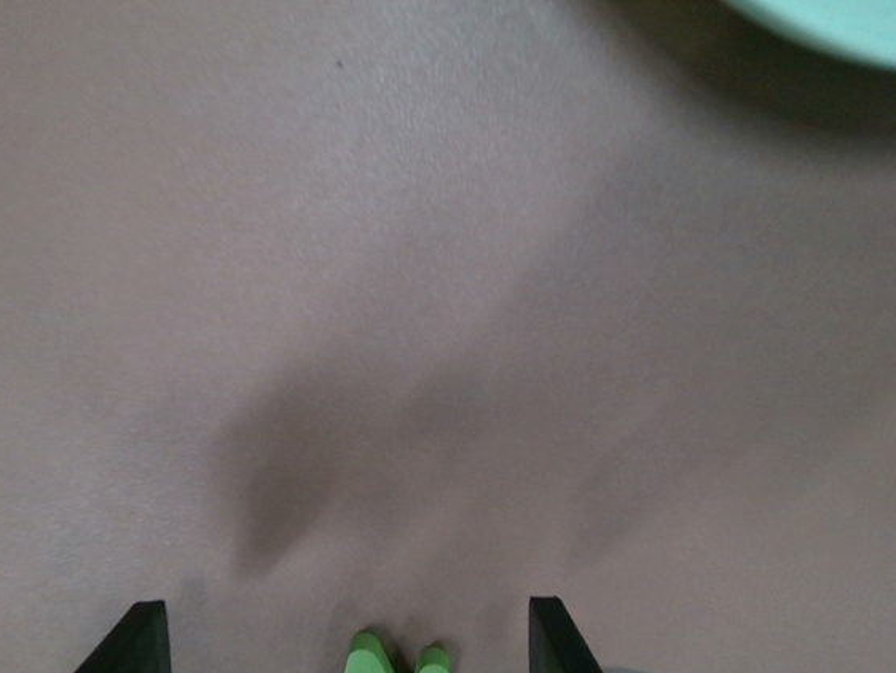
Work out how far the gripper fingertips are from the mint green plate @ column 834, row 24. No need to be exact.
173 mm
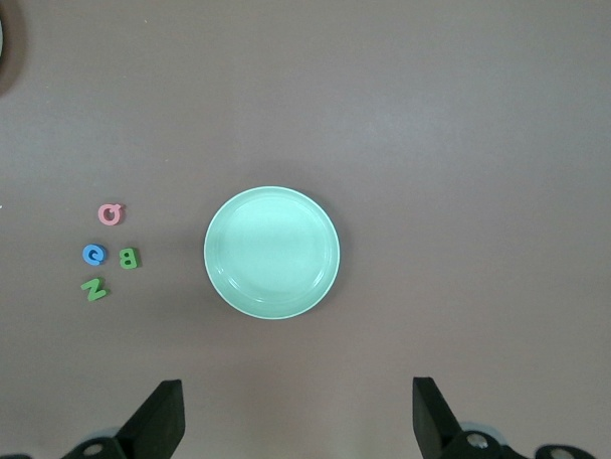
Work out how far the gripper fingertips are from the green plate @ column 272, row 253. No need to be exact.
432 mm
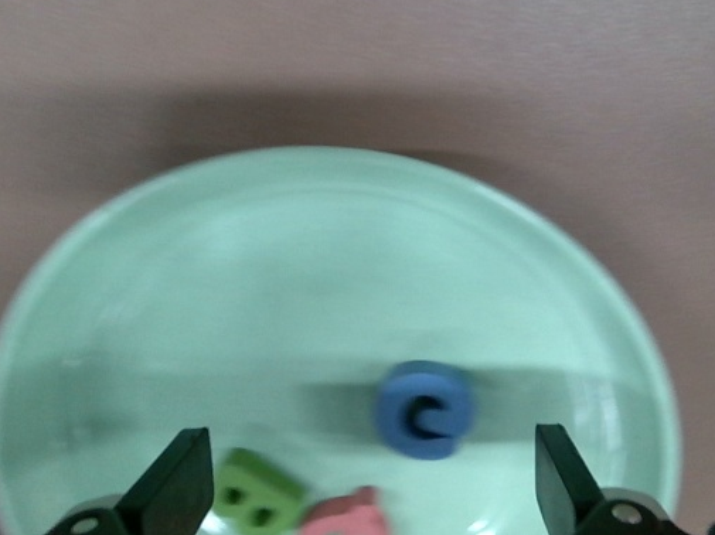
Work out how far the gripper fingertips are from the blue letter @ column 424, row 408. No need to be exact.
17 mm
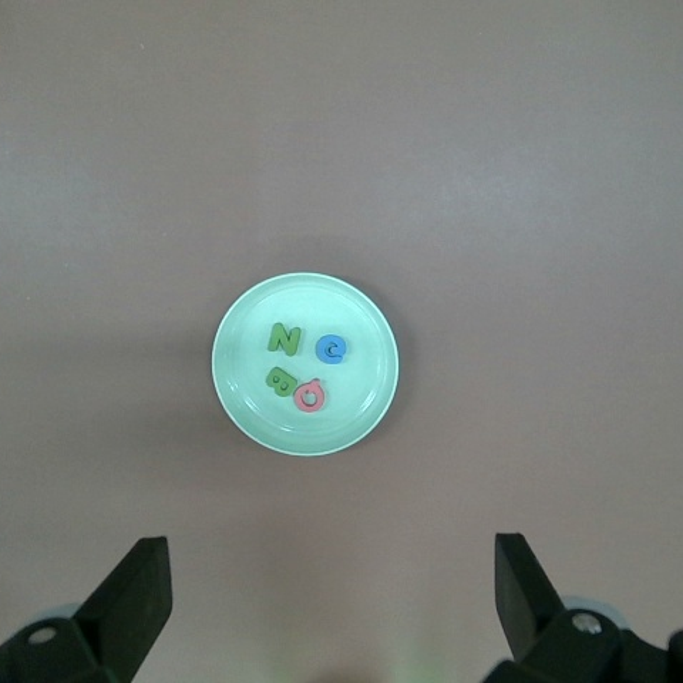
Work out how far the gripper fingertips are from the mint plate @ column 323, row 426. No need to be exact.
450 mm
